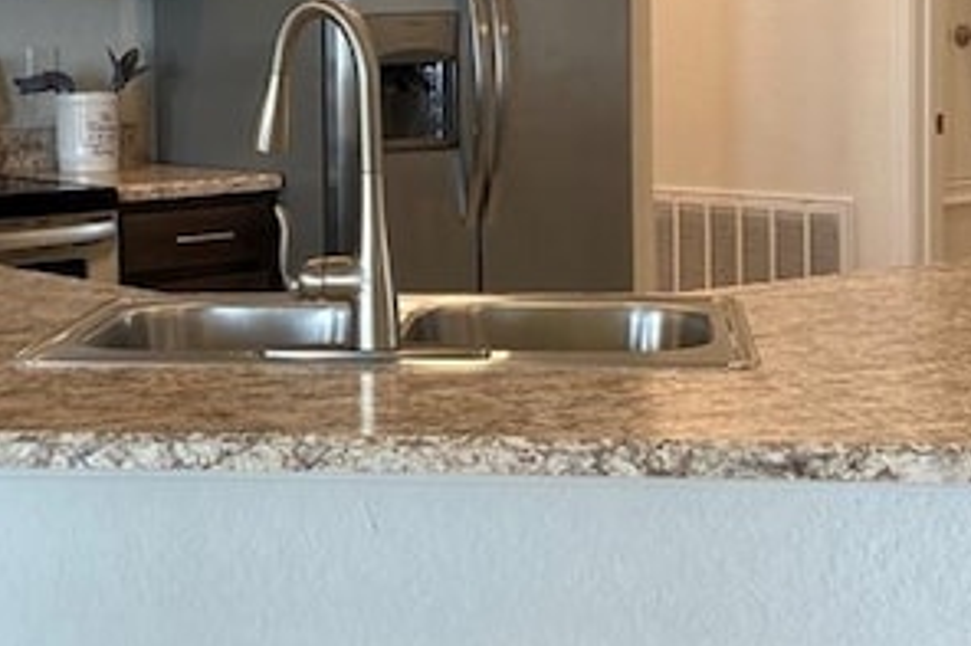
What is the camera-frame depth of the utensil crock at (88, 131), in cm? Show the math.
Edges: (88, 89), (88, 185)
Actual size across the view ≈ 21.3 cm
Size in the image = 185 − 89 = 96 px
Focal length ≈ 2190 px
Distance = focal length × actual size / size in the image = 2190 × 21.3 / 96 = 485.9 cm
